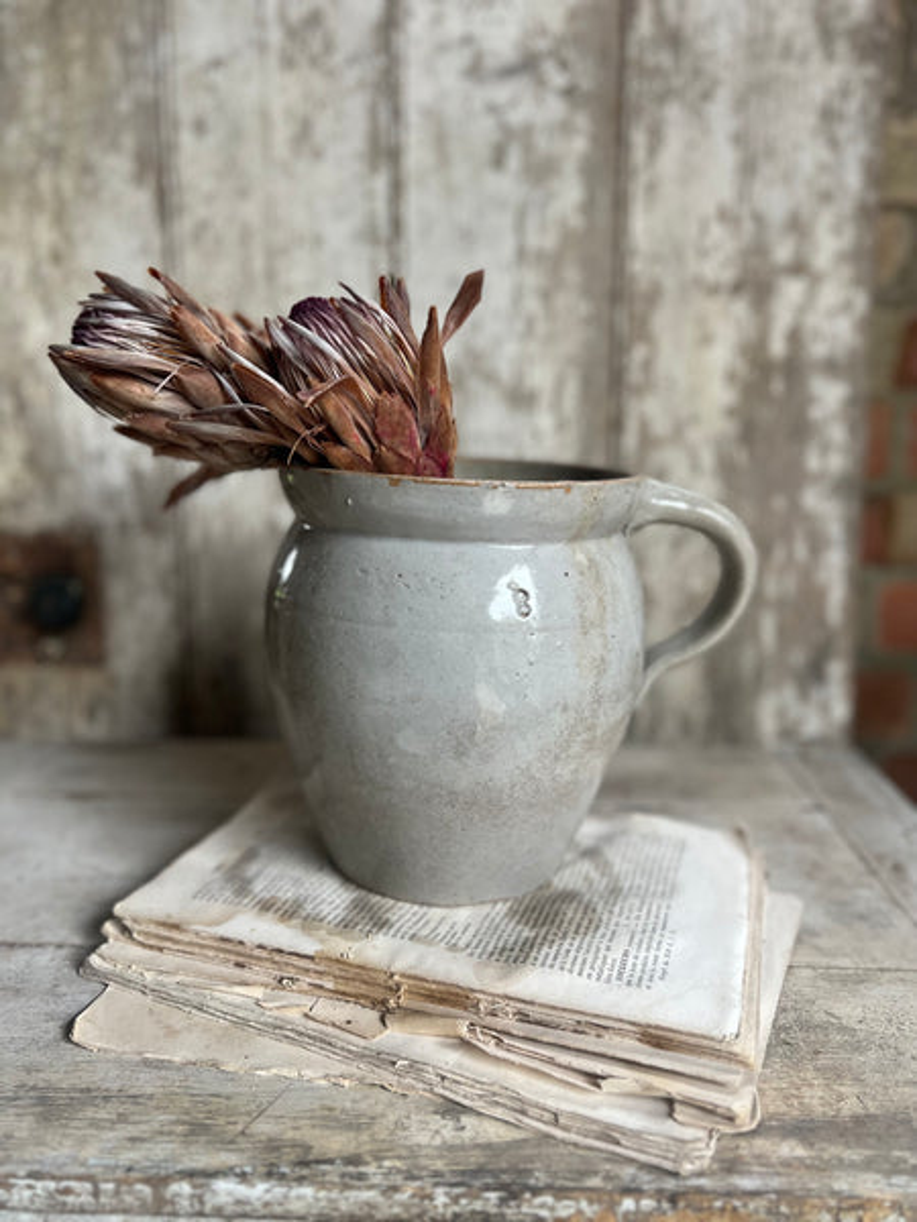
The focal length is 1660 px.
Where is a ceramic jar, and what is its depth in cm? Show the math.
Position in the image: (471, 662)
Edges: (329, 850), (610, 475)
Apparent size = sqrt((610 - 329)^2 + (850 - 475)^2) = 469 px
Actual size: about 17.4 cm
Distance = focal length * actual size / apparent size = 1660 * 17.4 / 469 = 61.6 cm
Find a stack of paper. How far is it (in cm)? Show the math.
Position in the image: (471, 980)
Edges: (92, 956), (777, 998)
Apparent size = sqrt((777 - 92)^2 + (998 - 956)^2) = 686 px
Actual size: about 24.2 cm
Distance = focal length * actual size / apparent size = 1660 * 24.2 / 686 = 58.6 cm
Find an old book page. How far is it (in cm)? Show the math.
Position in the image: (520, 952)
Edges: (129, 897), (752, 946)
Apparent size = sqrt((752 - 129)^2 + (946 - 897)^2) = 625 px
Actual size: about 23.2 cm
Distance = focal length * actual size / apparent size = 1660 * 23.2 / 625 = 61.6 cm
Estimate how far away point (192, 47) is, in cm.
84.2
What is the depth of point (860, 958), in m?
0.633
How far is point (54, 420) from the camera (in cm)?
87.9
